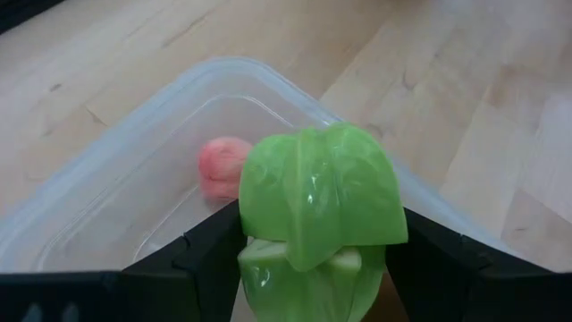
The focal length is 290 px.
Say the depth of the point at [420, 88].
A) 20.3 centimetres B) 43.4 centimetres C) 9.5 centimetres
A
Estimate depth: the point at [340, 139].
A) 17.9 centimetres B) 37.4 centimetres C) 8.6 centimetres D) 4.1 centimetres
C
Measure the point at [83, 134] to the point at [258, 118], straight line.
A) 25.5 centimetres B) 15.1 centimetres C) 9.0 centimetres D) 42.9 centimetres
C
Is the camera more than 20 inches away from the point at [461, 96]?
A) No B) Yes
A
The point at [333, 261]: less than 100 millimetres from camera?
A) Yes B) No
A
